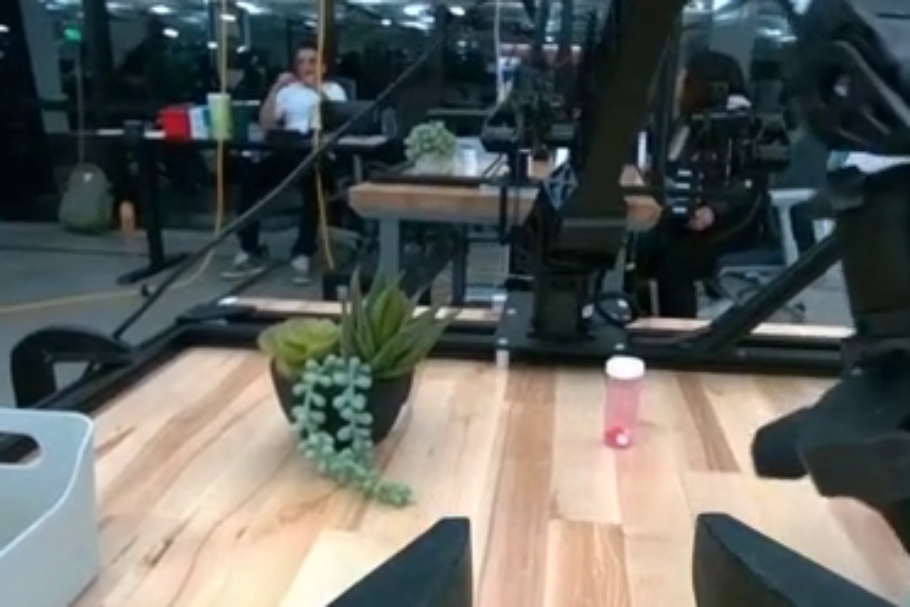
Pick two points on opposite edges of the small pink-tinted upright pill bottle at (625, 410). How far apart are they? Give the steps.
Real size: about 6.7 cm
Edges: (625, 356), (625, 446)
Size in pixels = 446 - 356 = 90 px
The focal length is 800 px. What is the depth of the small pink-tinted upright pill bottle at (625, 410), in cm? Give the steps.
Distance = focal length * real size / size in pixels = 800 * 6.7 / 90 = 59.6 cm
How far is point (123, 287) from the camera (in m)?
3.624
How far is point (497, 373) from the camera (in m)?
0.730
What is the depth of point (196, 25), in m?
3.749
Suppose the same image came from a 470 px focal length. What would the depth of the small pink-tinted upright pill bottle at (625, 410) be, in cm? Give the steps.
Distance = focal length * real size / size in pixels = 470 * 6.7 / 90 = 35.0 cm
